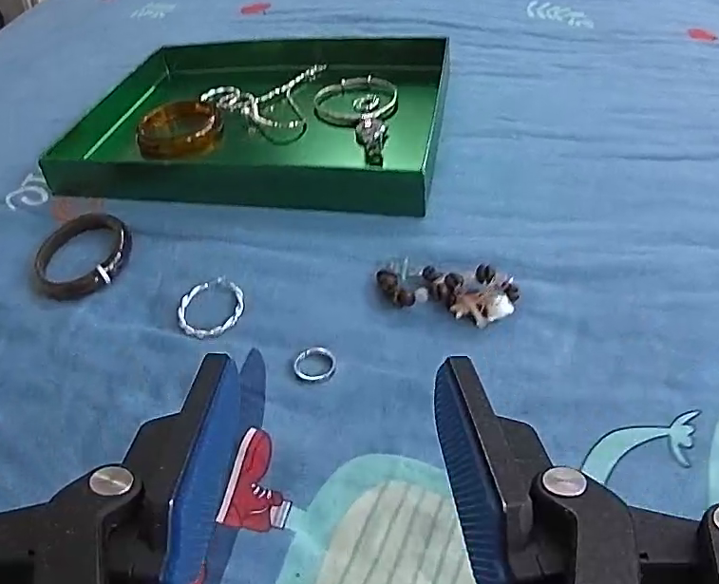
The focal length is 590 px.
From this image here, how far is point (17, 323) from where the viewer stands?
1.094 feet

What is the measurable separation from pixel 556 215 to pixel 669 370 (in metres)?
0.131

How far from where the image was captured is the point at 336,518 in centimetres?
23.7

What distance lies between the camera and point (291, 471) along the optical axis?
0.831 ft

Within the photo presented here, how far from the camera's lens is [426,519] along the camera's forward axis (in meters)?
0.233

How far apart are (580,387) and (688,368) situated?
6.0 cm

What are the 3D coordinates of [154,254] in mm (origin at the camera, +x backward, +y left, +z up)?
(-361, 132, 23)

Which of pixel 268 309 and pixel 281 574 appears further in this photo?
pixel 268 309

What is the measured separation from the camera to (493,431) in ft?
0.291

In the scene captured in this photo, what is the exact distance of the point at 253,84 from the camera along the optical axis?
0.521 meters

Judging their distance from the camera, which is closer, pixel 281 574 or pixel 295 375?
pixel 281 574

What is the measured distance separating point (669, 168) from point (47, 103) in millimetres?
616

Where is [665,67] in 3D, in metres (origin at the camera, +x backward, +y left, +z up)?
(-0.499, -0.311, 0.215)

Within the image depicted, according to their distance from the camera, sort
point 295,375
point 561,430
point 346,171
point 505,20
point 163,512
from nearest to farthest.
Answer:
point 163,512
point 561,430
point 295,375
point 346,171
point 505,20

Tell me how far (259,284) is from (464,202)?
5.54 inches

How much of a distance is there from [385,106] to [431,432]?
0.936ft

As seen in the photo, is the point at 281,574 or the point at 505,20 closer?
the point at 281,574

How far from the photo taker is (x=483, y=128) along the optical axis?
43.3 cm

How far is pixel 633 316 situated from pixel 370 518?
0.561 ft

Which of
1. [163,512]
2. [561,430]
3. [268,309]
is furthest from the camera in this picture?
[268,309]

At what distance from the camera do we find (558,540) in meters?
0.070

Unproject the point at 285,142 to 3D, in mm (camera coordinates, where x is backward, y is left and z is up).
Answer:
(-440, 57, 115)

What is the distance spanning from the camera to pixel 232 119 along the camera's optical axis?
0.479 m
